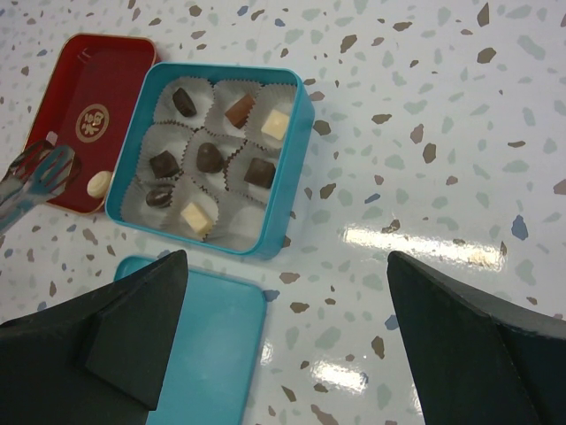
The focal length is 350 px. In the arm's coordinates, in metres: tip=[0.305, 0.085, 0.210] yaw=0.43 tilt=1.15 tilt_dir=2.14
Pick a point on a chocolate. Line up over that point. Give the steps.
Chocolate: pixel (260, 173)
Spot straight below the gripper: (349, 285)
Offset right in the image: about -0.084 m
Offset up in the image: about 0.116 m
Image right, in the arm's axes = (cos(yaw), sin(yaw)) = (cos(0.43), sin(0.43)) = (0.909, 0.417)
Image up, in the arm's axes = (-sin(yaw), cos(yaw)) = (-0.417, 0.909)
Move = offset right * image right + offset up * image up = -0.084 * (0.909, 0.417) + 0.116 * (-0.417, 0.909) = (-0.125, 0.070) m
Target = tip + move = (0.305, 0.085) + (-0.125, 0.070) = (0.180, 0.155) m
Distance to move = sqrt((-0.125)^2 + 0.070^2) = 0.143 m
Lined up before the move (within 0.02 m)? 0.143 >= 0.02, so no
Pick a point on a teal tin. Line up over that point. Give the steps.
Teal tin: pixel (268, 243)
Spot straight below the gripper: (349, 285)
Offset right in the image: about -0.068 m
Offset up in the image: about 0.038 m
Image right, in the arm's axes = (cos(yaw), sin(yaw)) = (cos(0.43), sin(0.43)) = (0.909, 0.417)
Image up, in the arm's axes = (-sin(yaw), cos(yaw)) = (-0.417, 0.909)
Move = offset right * image right + offset up * image up = -0.068 * (0.909, 0.417) + 0.038 * (-0.417, 0.909) = (-0.078, 0.006) m
Target = tip + move = (0.305, 0.085) + (-0.078, 0.006) = (0.227, 0.091) m
Distance to move = sqrt((-0.078)^2 + 0.006^2) = 0.078 m
Lined up before the move (within 0.02 m)? 0.078 >= 0.02, so no
